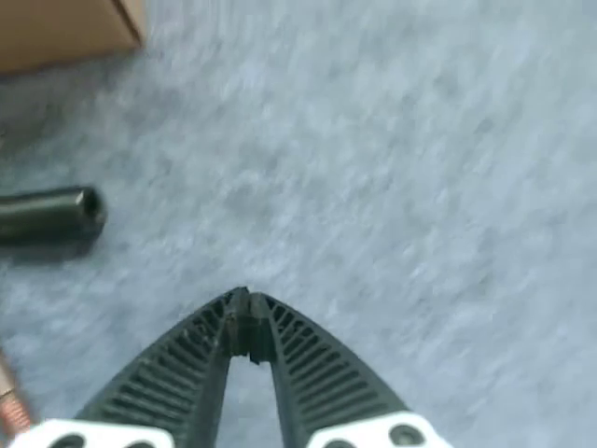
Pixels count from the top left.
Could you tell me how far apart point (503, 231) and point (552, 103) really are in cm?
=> 5.2 cm
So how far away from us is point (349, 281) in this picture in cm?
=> 14.5 cm
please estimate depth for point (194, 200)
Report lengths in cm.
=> 15.3 cm
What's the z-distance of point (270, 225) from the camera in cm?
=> 15.0 cm
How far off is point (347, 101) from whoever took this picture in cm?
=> 15.9 cm
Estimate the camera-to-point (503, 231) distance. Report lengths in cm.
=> 14.6 cm
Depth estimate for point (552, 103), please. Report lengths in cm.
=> 15.5 cm
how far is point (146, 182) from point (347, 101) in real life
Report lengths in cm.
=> 8.0 cm
